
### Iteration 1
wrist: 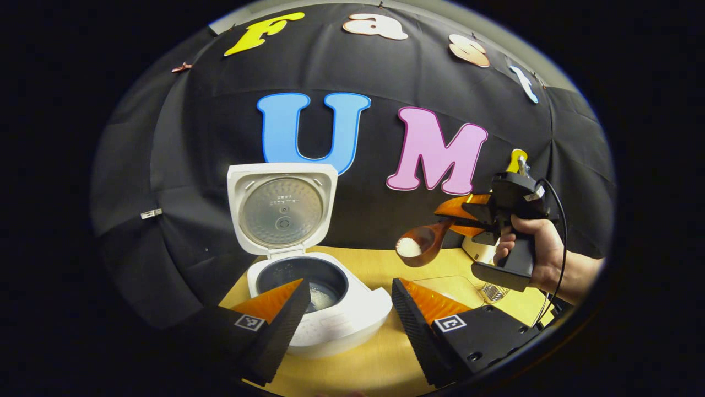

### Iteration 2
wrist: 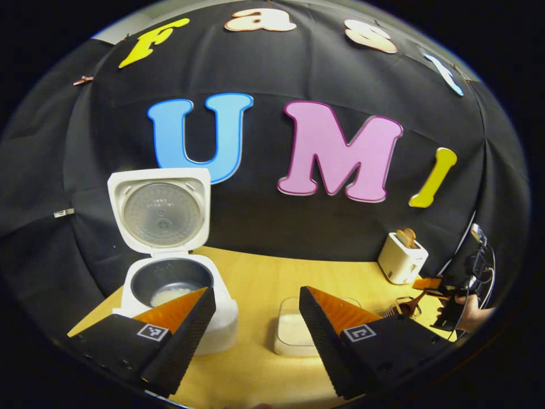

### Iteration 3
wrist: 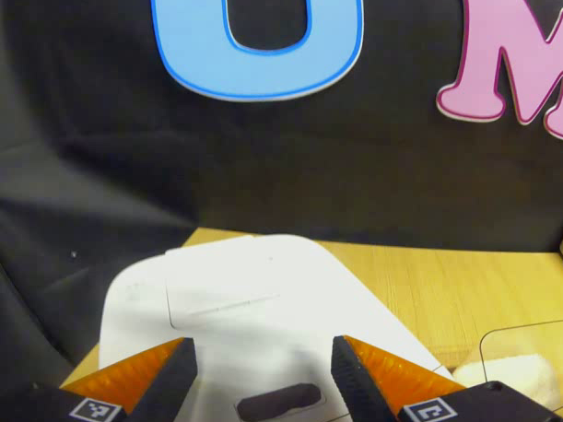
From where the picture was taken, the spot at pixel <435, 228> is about 53.9 centimeters away.
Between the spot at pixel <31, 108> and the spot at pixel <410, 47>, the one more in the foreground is the spot at pixel <410, 47>.
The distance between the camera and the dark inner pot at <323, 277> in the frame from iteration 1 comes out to 44.3 centimeters.
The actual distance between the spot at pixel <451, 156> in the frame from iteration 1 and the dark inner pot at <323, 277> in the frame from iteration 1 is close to 59.4 centimeters.
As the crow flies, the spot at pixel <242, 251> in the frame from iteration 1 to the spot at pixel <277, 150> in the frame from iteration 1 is 56.6 centimeters.
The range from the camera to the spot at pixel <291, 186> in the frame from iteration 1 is 36.6 centimeters.
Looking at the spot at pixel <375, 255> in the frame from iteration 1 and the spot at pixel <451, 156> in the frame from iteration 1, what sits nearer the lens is the spot at pixel <451, 156> in the frame from iteration 1.
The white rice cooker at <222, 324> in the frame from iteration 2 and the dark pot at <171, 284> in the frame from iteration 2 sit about 29.4 centimeters from each other.
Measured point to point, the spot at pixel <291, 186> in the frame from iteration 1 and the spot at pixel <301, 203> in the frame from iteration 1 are 5.7 centimeters apart.
